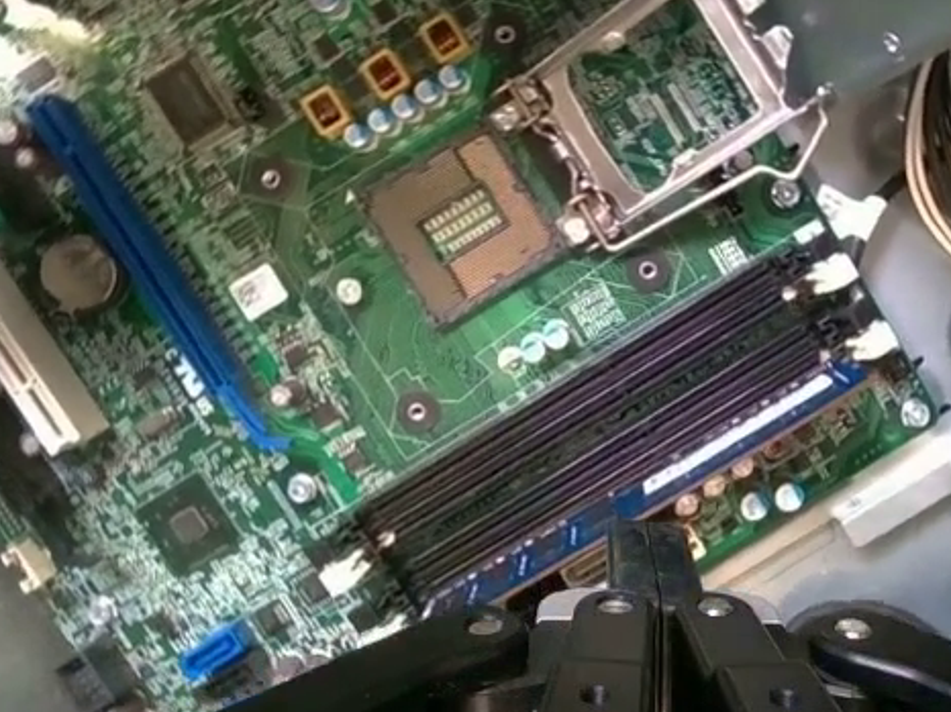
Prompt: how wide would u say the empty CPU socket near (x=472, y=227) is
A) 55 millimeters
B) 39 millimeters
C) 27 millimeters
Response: B

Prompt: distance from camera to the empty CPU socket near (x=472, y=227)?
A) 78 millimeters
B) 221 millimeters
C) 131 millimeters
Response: B

